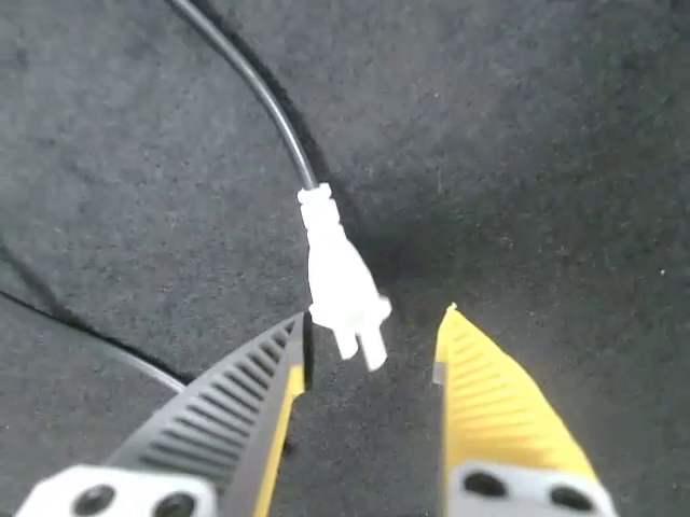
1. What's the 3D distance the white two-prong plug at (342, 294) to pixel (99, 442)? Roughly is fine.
12 centimetres
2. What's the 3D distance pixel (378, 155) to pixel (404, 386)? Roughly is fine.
8 centimetres
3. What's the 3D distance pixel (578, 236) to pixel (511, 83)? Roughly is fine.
5 centimetres
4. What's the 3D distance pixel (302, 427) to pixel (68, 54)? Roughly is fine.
14 centimetres
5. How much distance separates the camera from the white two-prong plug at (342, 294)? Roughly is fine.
12 centimetres
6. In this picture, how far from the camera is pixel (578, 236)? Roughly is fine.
14 centimetres
